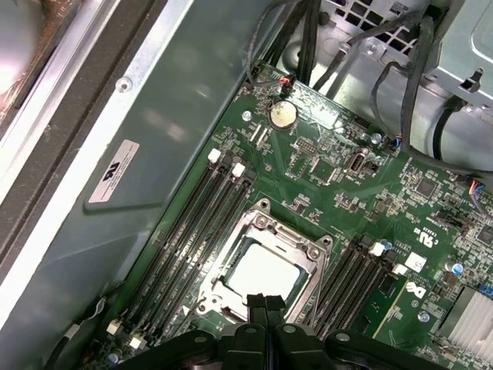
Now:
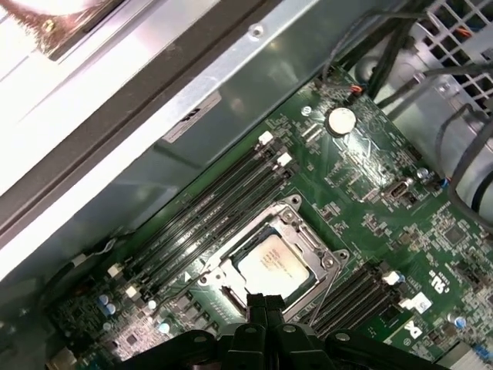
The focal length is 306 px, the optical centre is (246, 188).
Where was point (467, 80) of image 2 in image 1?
[389, 37]
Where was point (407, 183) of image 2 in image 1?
[362, 153]
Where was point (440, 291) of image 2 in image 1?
[430, 245]
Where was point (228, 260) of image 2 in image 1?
[218, 282]
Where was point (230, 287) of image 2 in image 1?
[229, 307]
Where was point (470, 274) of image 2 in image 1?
[452, 220]
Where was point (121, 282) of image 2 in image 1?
[123, 337]
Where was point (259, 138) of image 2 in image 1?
[209, 157]
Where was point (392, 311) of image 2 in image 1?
[389, 281]
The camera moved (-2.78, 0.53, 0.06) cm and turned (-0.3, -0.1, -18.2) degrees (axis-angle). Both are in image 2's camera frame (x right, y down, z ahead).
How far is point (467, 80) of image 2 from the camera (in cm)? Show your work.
Same point in image 1: (389, 37)
Lens distortion: small
Without the rotation = (389, 37) rotated by (0.3, 0.1, 18.2) degrees = (430, 87)
Parallax in x = 430 − 467 = -37 px
Pixels from centre = 430 − 246 = 184 px
Depth = (focal length × move right − pixels from centre × move ahead) ÷ parallax = (306 × (-2.78) − 184 × 0.06) ÷ (-37) = (-850.68 − 11.04) ÷ (-37) = -861.72 ÷ (-37) = 23.3 cm
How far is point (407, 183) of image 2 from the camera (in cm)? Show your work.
Same point in image 1: (362, 153)
Lens distortion: small
Without the rotation = (362, 153) rotated by (0.3, 0.1, 18.2) degrees = (368, 189)
Parallax in x = 368 − 407 = -39 px
Pixels from centre = 368 − 246 = 122 px
Depth = (focal length × move right − pixels from centre × move ahead) ÷ parallax = (306 × (-2.78) − 122 × 0.06) ÷ (-39) = (-850.68 − 7.32) ÷ (-39) = -858 ÷ (-39) = 22.0 cm
